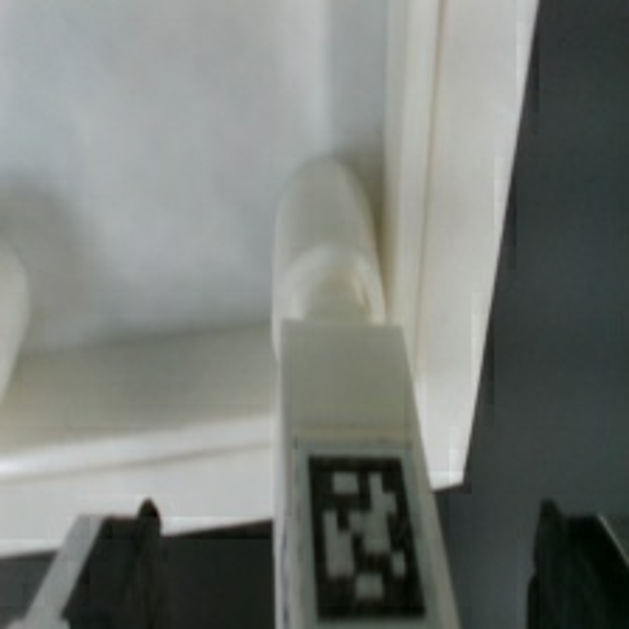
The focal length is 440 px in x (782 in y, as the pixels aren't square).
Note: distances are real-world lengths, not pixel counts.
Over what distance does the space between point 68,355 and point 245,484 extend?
0.068 metres

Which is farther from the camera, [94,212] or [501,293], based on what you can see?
[501,293]

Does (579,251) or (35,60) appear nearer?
(35,60)

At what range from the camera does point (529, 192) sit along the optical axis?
148 mm

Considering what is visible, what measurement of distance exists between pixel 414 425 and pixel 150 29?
0.294 feet

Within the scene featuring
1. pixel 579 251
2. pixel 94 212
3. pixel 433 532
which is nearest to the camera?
pixel 433 532

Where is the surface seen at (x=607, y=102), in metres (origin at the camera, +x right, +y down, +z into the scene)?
(0.089, -0.036, 0.138)

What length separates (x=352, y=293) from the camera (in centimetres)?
12.2

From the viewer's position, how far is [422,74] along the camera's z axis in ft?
0.325

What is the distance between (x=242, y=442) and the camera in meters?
0.145

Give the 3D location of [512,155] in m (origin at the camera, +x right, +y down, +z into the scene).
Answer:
(0.047, -0.021, 0.109)

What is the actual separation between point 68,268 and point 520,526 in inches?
8.27

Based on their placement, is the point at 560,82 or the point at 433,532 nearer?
the point at 433,532

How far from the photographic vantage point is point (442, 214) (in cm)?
11.4

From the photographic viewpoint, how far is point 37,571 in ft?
0.710

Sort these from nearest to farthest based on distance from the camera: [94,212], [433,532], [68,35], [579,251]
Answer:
[433,532] → [68,35] → [94,212] → [579,251]

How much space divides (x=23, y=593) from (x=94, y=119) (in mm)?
168

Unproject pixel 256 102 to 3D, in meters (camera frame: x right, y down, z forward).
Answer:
(-0.018, -0.034, 0.129)

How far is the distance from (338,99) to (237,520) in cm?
8.8

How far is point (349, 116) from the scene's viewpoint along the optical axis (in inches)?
5.19

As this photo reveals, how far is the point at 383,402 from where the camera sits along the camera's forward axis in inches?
3.96

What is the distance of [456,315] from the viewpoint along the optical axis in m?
0.128
